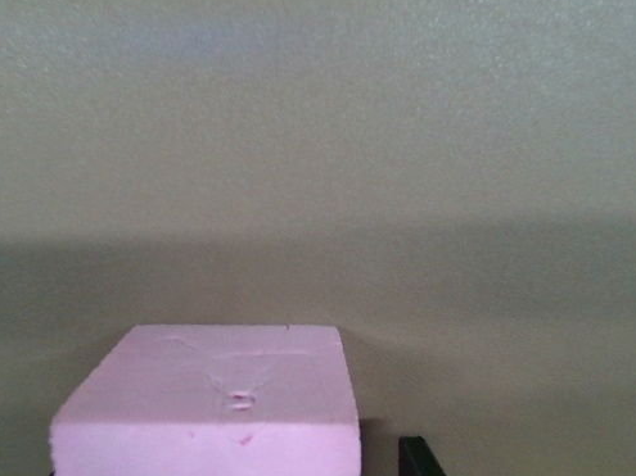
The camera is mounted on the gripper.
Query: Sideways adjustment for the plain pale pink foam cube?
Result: left 0.005 m
